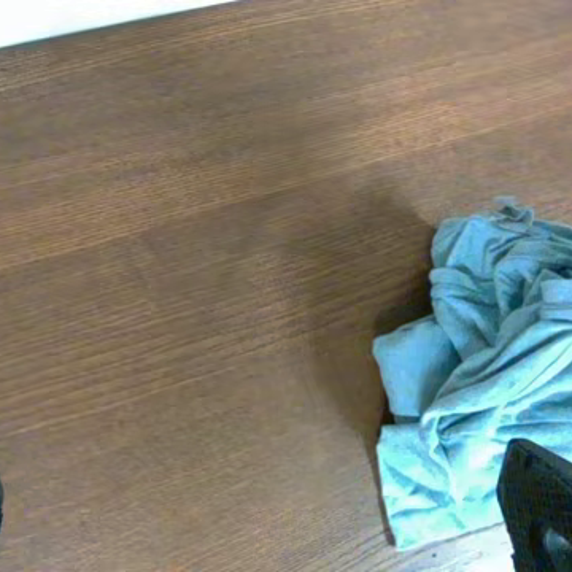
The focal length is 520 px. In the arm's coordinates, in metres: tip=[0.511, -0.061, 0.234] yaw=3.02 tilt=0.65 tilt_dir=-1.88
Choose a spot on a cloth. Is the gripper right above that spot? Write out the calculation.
Cloth: at (536, 359)
Going straight down, the gripper lands at: (197, 407)
Gap right in the image ≈ 0.178 m
Gap up in the image ≈ 0.030 m
Image right, in the arm's axes = (cos(yaw), sin(yaw)) = (cos(3.02), sin(3.02)) = (-0.993, 0.121)
Image up, in the arm's axes = (-sin(yaw), cos(yaw)) = (-0.121, -0.993)
Move = gap right × image right + gap up × image up = 0.178 × (-0.993, 0.121) + 0.030 × (-0.121, -0.993) = (-0.180, -0.008) m
Goal = tip + move = (0.511, -0.061) + (-0.180, -0.008) = (0.331, -0.069) m
Distance to move = √((-0.180)² + (-0.008)²) = 0.180 m
Lined up (within 0.02 m)? 0.180 ≥ 0.02, so no
